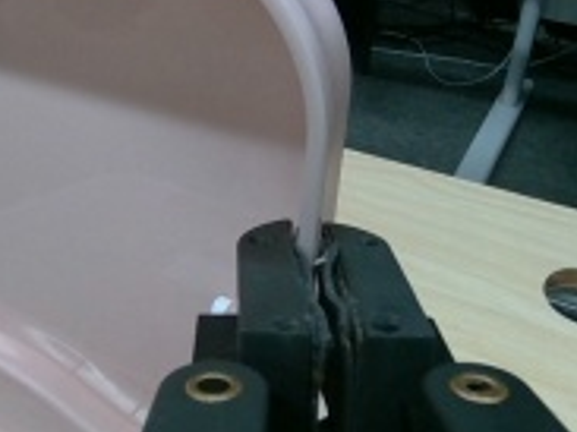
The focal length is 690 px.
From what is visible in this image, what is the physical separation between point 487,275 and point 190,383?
1.307ft

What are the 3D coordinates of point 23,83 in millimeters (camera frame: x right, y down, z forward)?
(-64, -32, 161)

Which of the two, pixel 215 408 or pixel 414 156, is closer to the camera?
pixel 215 408

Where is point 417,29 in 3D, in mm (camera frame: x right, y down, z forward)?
(391, -567, 2134)

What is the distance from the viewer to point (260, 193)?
13.2 centimetres

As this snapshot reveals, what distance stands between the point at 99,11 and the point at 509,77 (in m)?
1.69

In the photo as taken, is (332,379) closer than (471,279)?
Yes

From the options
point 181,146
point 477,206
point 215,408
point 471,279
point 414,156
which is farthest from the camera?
point 414,156

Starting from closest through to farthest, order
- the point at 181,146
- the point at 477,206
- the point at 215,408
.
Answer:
the point at 215,408, the point at 181,146, the point at 477,206

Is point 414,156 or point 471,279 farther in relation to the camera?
point 414,156

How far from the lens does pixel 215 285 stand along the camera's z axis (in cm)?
15.4

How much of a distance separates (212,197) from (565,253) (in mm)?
376

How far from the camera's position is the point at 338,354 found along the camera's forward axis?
8.2cm

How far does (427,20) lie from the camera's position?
2176mm

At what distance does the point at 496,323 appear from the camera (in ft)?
1.36

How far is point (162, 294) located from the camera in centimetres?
16.6

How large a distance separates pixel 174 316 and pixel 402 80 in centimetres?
182.2

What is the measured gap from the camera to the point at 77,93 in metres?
0.15

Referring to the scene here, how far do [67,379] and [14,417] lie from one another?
22 mm

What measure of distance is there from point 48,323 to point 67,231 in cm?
3.5

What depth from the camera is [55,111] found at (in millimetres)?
161

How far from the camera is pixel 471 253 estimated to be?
1.506 ft

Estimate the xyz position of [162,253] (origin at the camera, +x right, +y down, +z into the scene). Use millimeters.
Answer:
(-30, 9, 160)
